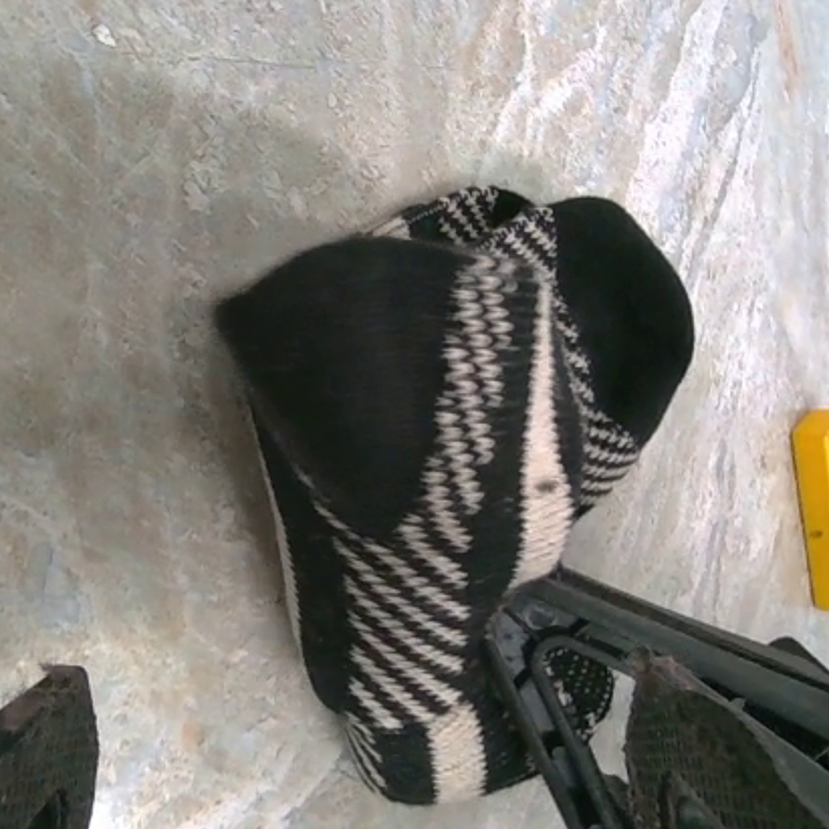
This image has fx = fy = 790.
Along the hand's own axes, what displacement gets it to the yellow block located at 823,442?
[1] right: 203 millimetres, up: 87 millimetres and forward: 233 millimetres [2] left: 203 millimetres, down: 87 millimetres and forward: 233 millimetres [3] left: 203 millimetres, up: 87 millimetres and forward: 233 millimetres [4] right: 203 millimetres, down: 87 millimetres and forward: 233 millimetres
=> [4]
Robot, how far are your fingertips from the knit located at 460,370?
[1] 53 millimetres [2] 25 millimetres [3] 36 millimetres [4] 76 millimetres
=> [1]
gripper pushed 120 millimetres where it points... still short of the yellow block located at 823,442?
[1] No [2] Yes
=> [2]
